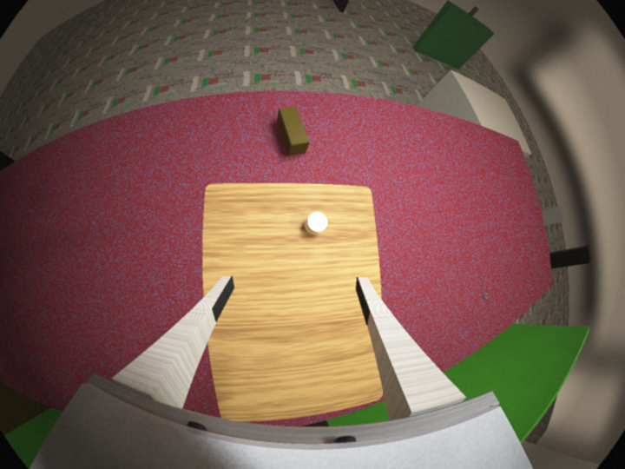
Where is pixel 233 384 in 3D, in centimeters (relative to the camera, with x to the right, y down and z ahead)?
(-12.0, 22.6, 28.0)

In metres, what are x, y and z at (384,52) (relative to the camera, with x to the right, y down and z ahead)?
(0.720, -1.808, 1.695)

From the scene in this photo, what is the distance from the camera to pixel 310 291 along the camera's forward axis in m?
0.334

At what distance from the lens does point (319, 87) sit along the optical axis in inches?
54.74

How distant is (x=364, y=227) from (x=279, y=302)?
18.1 centimetres

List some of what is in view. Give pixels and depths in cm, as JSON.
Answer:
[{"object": "block", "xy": [292, 131], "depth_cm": 33.7}, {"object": "cylinder", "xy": [315, 223], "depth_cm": 33.0}]

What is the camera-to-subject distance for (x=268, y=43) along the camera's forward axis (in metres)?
1.394

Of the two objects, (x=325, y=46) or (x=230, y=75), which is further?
(x=325, y=46)

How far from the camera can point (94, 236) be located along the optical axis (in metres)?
0.264

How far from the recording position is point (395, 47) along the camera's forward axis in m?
1.775

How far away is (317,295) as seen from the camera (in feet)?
1.100

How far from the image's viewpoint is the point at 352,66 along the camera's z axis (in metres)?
1.525

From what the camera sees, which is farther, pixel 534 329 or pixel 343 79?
pixel 343 79

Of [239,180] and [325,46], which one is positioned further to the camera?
[325,46]

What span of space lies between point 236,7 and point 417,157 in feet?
8.608

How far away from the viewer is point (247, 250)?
0.325 m

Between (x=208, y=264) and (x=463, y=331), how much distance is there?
0.508m

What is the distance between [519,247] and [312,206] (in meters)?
0.640
